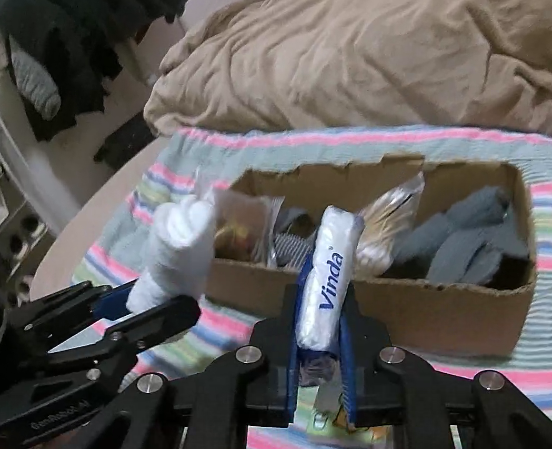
**Question:** How far away from the viewer does the tissue pack near (330, 278) sit?
**Answer:** 11.2 centimeters

**Question:** In this picture, how far from the camera is the cardboard box near (454, 310)?
**Answer:** 14.0 centimeters

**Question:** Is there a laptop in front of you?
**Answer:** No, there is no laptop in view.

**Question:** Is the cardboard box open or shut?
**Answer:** open

**Question:** what's the real distance the tissue pack near (330, 278) to the cardboard box near (454, 310)
**Answer:** 7.9 centimeters

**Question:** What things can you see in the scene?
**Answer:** cardboard box, Vinda pack, grey cloth items, clear plastic bags, striped cloth, white bundle, black grippers, beige fabric

